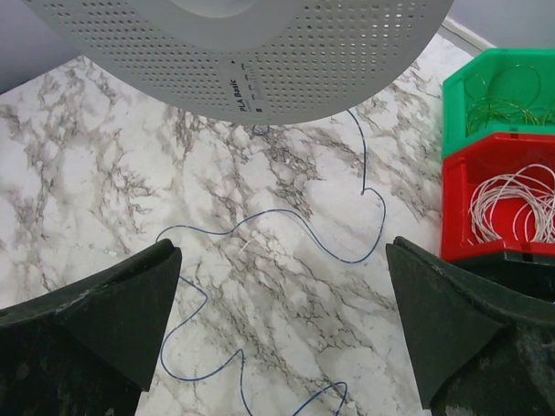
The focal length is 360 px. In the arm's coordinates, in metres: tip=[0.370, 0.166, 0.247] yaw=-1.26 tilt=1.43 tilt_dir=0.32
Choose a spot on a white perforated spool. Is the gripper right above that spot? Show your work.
White perforated spool: pixel (348, 34)
Where the gripper would land: (324, 347)
Error right in the image ≈ 0.035 m
Error up in the image ≈ 0.076 m
Image right, in the arm's axes = (cos(yaw), sin(yaw)) = (cos(-1.26), sin(-1.26)) = (0.306, -0.952)
Image up, in the arm's axes = (-sin(yaw), cos(yaw)) = (0.952, 0.306)
Move = error right · image right + error up · image up = 0.035 · (0.306, -0.952) + 0.076 · (0.952, 0.306) = (0.083, -0.010) m
Target = tip + move = (0.370, 0.166) + (0.083, -0.010) = (0.453, 0.156) m
Distance to move = √(0.083² + (-0.010)²) = 0.084 m
Lined up (within 0.02 m)? 0.084 ≥ 0.02, so no
